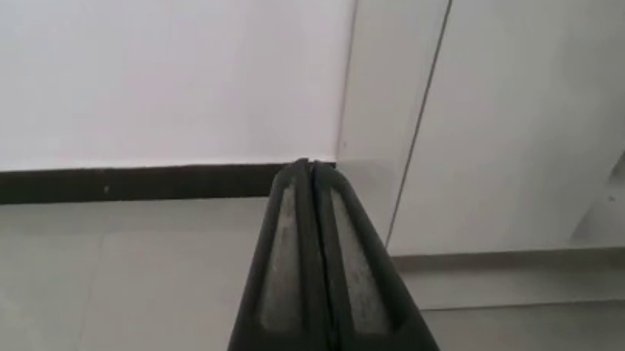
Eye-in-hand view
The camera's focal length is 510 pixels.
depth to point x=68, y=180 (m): 0.576
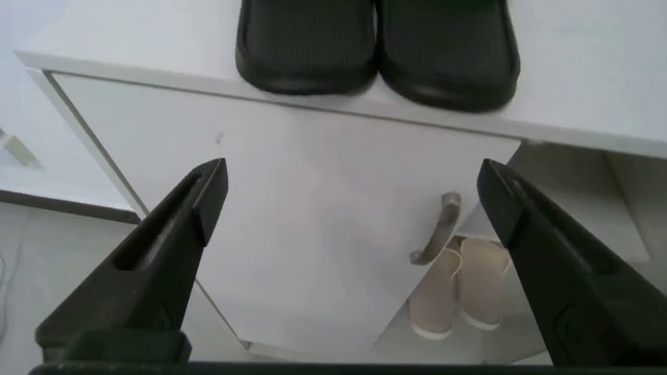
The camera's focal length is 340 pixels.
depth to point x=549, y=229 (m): 0.086
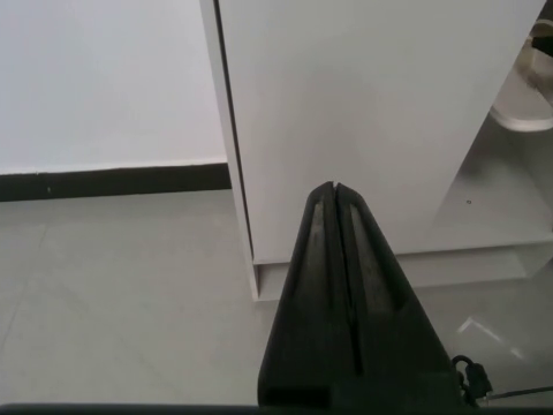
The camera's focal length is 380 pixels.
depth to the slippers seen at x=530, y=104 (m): 0.283
